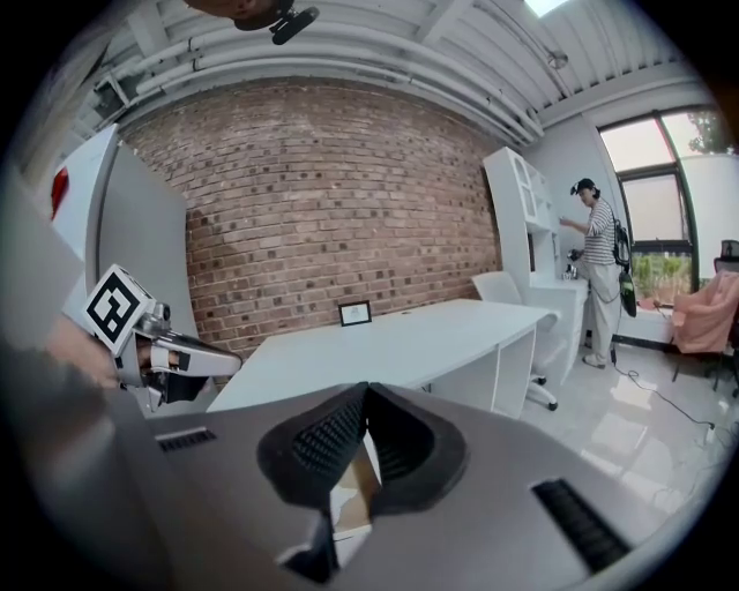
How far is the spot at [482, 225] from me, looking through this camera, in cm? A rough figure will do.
124 cm
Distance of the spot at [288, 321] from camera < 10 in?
no
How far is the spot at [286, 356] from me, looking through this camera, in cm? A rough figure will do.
56 cm
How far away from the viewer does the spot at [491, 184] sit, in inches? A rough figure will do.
46 in
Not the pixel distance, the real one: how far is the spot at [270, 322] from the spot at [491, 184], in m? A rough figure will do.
1.92 m
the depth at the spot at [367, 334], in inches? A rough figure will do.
27 in
